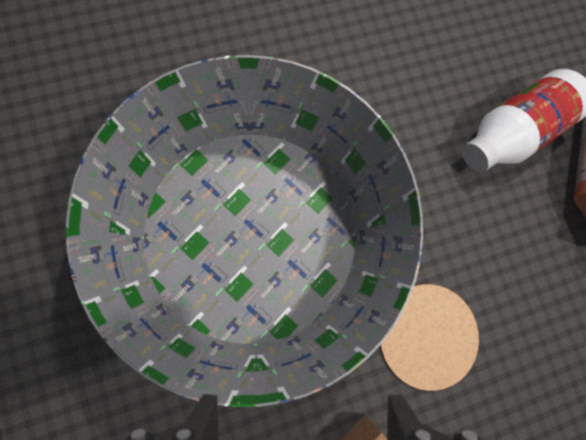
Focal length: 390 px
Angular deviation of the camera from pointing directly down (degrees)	11 deg
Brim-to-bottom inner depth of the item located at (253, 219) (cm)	9 centimeters
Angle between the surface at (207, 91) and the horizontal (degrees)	77 deg
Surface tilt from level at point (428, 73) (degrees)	0 deg
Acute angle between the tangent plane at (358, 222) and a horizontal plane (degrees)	75 deg
